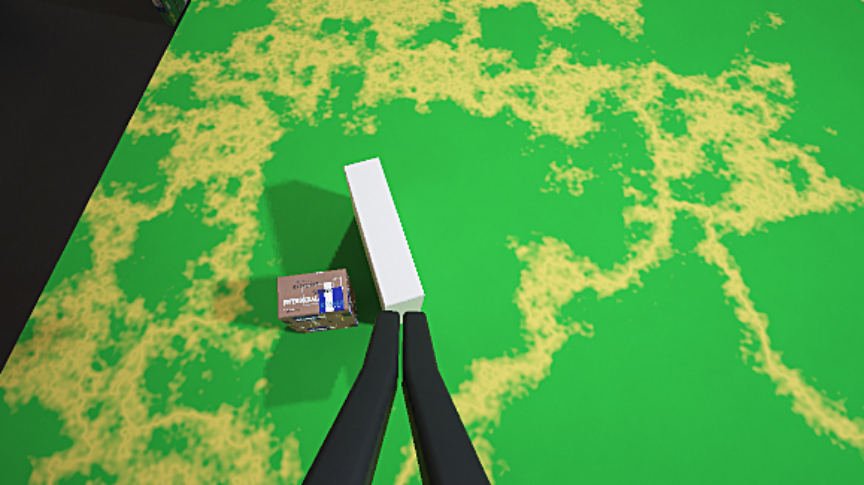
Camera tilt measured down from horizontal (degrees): 69 deg
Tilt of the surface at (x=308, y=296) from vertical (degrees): 90 deg
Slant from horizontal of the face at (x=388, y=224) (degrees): 0 deg
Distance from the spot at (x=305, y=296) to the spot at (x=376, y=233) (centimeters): 7.1cm
